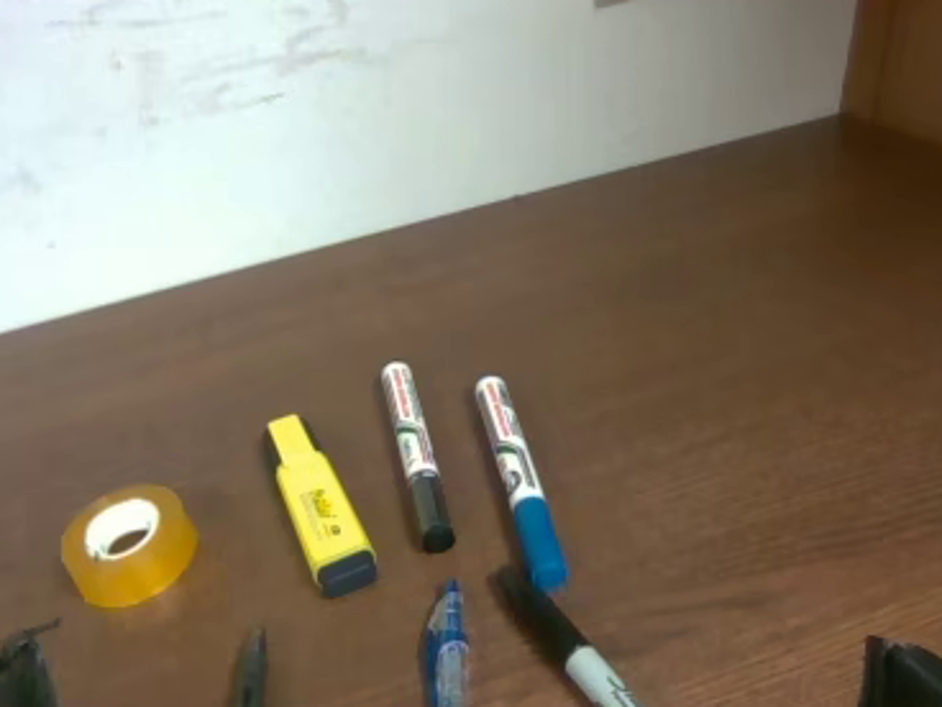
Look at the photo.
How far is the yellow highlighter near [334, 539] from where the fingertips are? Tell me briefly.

The gap is 9.9 inches.

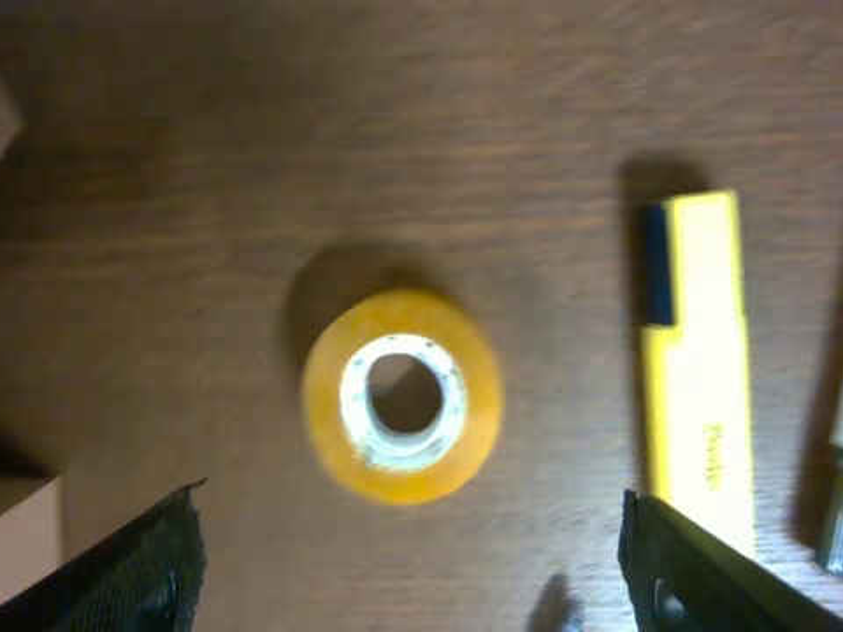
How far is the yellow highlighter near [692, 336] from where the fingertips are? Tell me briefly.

The gap is 3.7 inches.

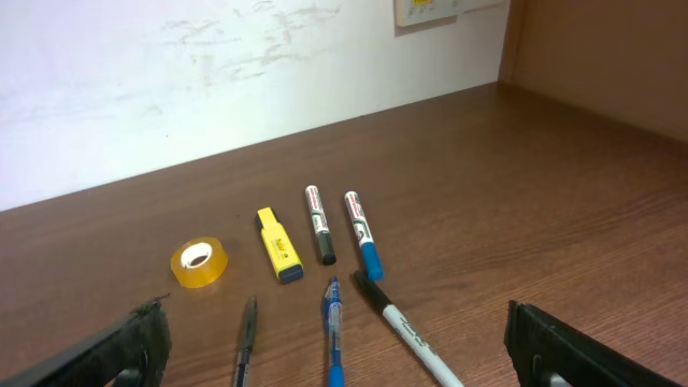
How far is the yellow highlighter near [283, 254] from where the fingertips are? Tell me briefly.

The gap is 10.2 inches.

